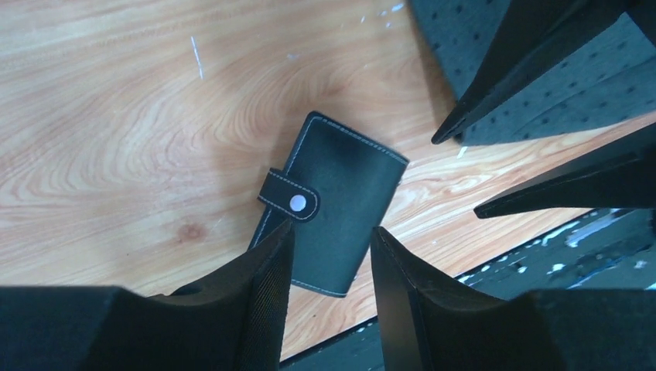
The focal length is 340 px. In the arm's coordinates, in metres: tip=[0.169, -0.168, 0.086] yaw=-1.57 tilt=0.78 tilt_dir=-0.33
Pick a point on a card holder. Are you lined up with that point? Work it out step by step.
Card holder: pixel (331, 191)
Spot straight below the gripper: (310, 210)
Gap right in the image ≈ 0.017 m
Gap up in the image ≈ 0.008 m
Image right, in the arm's axes = (cos(yaw), sin(yaw)) = (cos(-1.57), sin(-1.57)) = (0.001, -1.000)
Image up, in the arm's axes = (-sin(yaw), cos(yaw)) = (1.000, 0.001)
Move = gap right · image right + gap up · image up = 0.017 · (0.001, -1.000) + 0.008 · (1.000, 0.001) = (0.008, -0.017) m
Target = tip + move = (0.169, -0.168) + (0.008, -0.017) = (0.177, -0.185) m
Distance to move = √(0.008² + (-0.017)²) = 0.019 m
Lined up (within 0.02 m)? 0.019 < 0.02, so yes
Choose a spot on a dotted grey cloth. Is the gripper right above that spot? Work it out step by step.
Dotted grey cloth: pixel (595, 90)
Spot straight below the gripper: (310, 210)
Gap right in the image ≈ 0.238 m
Gap up in the image ≈ 0.083 m
Image right, in the arm's axes = (cos(yaw), sin(yaw)) = (cos(-1.57), sin(-1.57)) = (0.001, -1.000)
Image up, in the arm's axes = (-sin(yaw), cos(yaw)) = (1.000, 0.001)
Move = gap right · image right + gap up · image up = 0.238 · (0.001, -1.000) + 0.083 · (1.000, 0.001) = (0.083, -0.238) m
Target = tip + move = (0.169, -0.168) + (0.083, -0.238) = (0.252, -0.406) m
Distance to move = √(0.083² + (-0.238)²) = 0.252 m
Lined up (within 0.02 m)? 0.252 ≥ 0.02, so no
